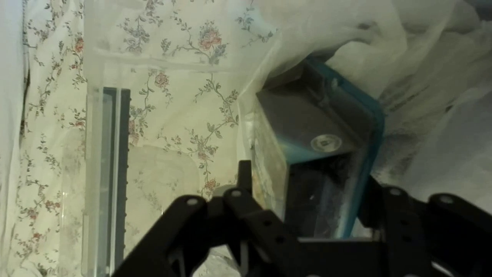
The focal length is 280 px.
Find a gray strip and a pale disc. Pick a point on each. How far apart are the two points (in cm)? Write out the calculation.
Gray strip: pixel (123, 154), depth ≈ 18.2 cm
Pale disc: pixel (326, 143), depth ≈ 13.8 cm
Difference in the image plane ≈ 11.9 cm
Depth difference = 18.2 - 13.8 = 4.4 cm
Distance = √(difference in the image plane² + depth difference²) = √(11.9² + 4.4²) = 12.7 cm
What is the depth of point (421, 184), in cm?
15.3
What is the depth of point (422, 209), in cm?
11.9
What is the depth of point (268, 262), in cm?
8.1
